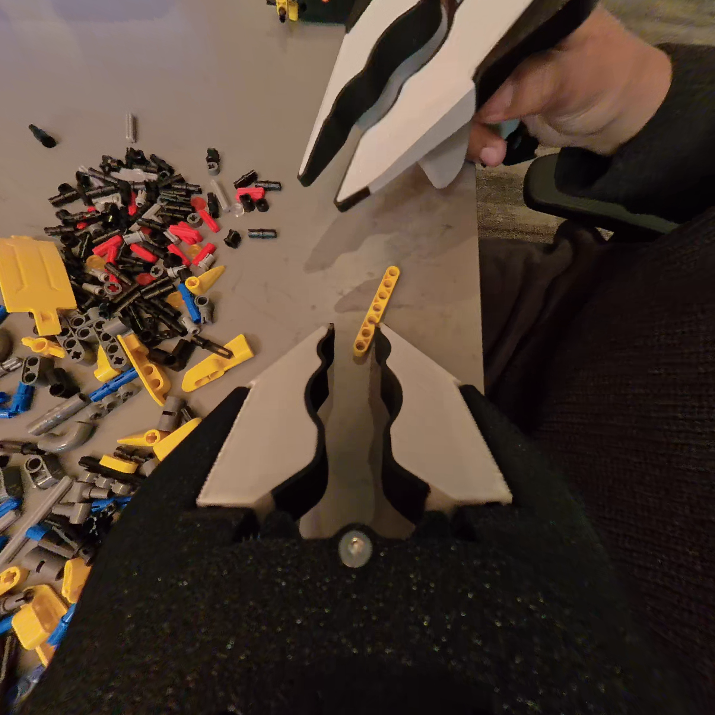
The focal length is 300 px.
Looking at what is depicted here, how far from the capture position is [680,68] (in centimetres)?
16.4

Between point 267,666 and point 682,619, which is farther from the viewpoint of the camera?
point 682,619

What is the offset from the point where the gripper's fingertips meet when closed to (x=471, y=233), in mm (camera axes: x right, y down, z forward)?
(72, -64, 37)

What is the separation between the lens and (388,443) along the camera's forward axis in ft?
0.250

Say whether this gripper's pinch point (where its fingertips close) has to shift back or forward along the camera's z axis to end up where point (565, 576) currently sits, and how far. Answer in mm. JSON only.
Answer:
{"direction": "back", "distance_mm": 101}

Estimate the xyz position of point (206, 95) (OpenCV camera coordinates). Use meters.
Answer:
(-0.108, -0.188, 0.215)

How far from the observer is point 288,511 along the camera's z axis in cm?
6.9

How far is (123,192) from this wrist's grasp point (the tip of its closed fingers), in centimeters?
16.3

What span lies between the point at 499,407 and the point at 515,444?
19.4 cm

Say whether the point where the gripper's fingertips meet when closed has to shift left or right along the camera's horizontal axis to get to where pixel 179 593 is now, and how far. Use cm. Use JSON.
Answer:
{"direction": "left", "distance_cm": 2.8}

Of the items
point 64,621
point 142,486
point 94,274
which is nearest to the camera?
point 142,486

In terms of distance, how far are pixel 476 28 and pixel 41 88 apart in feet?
0.949

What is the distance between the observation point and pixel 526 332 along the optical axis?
0.287 m

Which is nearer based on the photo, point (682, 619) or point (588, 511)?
point (682, 619)

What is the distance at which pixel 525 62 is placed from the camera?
131 millimetres

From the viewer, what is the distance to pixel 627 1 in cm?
156.8

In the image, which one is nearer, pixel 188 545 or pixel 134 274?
pixel 188 545

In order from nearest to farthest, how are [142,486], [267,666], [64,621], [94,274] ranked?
1. [267,666]
2. [142,486]
3. [64,621]
4. [94,274]

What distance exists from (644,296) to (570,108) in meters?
0.115

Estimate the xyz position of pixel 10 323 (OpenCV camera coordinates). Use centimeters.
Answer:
(-18.3, -1.8, 15.8)

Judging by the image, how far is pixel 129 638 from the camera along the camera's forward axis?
0.137 feet

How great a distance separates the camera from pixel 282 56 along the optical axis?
23.0 centimetres

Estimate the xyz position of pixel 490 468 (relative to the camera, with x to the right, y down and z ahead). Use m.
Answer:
(0.031, 0.026, 0.070)

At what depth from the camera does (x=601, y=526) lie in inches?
6.29

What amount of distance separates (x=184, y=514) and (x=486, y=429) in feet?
0.240

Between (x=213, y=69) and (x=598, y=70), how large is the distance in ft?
0.813
